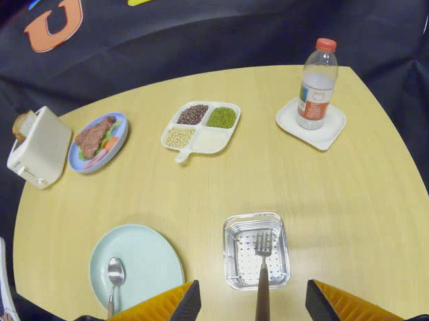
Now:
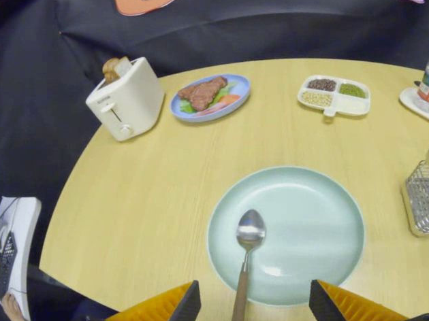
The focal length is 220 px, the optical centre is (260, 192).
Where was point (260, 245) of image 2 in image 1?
[122, 282]
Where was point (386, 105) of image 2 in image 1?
[258, 129]
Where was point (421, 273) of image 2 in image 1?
[250, 317]
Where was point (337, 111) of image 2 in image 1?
[192, 151]
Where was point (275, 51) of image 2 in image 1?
[174, 67]
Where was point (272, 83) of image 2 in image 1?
[152, 115]
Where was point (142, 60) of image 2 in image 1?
[43, 111]
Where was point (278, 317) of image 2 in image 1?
out of view
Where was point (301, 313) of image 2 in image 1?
out of view
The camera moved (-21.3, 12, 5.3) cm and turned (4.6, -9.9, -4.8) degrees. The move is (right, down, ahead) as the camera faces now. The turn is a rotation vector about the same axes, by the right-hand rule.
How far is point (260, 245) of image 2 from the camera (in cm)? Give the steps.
In image 1: (122, 282)
Lens distortion: too large to triangulate
Depth by eye ≈ 28.3 cm
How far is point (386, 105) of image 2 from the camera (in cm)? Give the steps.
In image 1: (258, 129)
Lens distortion: too large to triangulate
Depth by eye ≈ 42.2 cm
